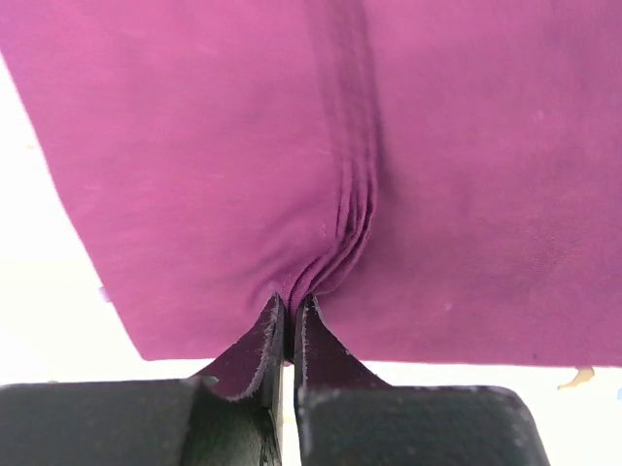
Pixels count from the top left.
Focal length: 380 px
Tell me which of the surface at <560, 121> and the surface at <403, 294> sits nearer to the lens. Answer in a sentence. Answer: The surface at <560, 121> is the nearer one.
How far does the surface at <576, 138> lie from the point of view of this shot? Give it in cm. Tell me briefly. Answer: 13 cm or so.
what depth is the surface at <314, 152> at
Give it in cm. Tell me briefly. Answer: 15 cm, roughly.
In this picture, how far from the camera is the surface at <119, 122>? Give it in cm. Answer in a sentence. Answer: It's 16 cm away.
I need to know if the surface at <401, 164> is closer than 20 cm to the camera. (Y/N) Answer: Y.
how far away is the surface at <306, 146> from the camera in this shot
Give it in cm. Tell me briefly. Answer: Somewhere near 15 cm.
Please estimate how far the surface at <401, 164> lies from the surface at <306, 146>. Give it in cm. Tell me briefly. Answer: Estimated: 4 cm.
